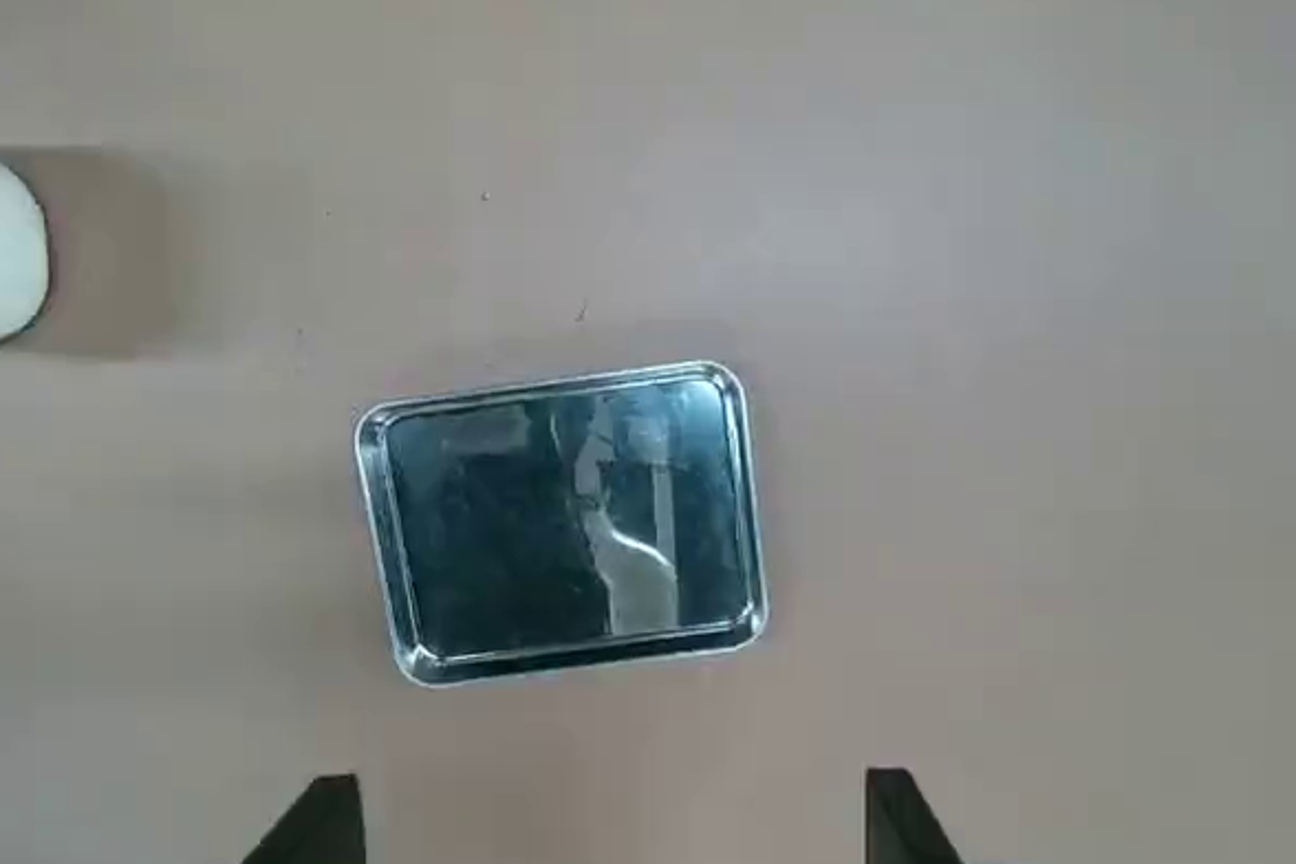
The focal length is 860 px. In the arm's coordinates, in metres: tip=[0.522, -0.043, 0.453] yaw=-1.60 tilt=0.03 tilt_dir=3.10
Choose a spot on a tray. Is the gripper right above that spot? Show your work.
Tray: at (558, 516)
Where the gripper would land: (658, 466)
Gap right in the picture ≈ -0.070 m
Gap up in the picture ≈ -0.035 m
Picture right, in the arm's axes = (cos(yaw), sin(yaw)) = (cos(-1.60), sin(-1.60)) = (-0.029, -1.000)
Picture up, in the arm's axes = (-sin(yaw), cos(yaw)) = (1.000, -0.029)
Move = gap right × picture right + gap up × picture up = -0.070 × (-0.029, -1.000) + (-0.035) × (1.000, -0.029) = (-0.033, 0.071) m
Goal = tip + move = (0.522, -0.043) + (-0.033, 0.071) = (0.489, 0.028) m
Distance to move = √((-0.033)² + 0.071²) = 0.078 m
Lined up (within 0.02 m)? 0.078 ≥ 0.02, so no
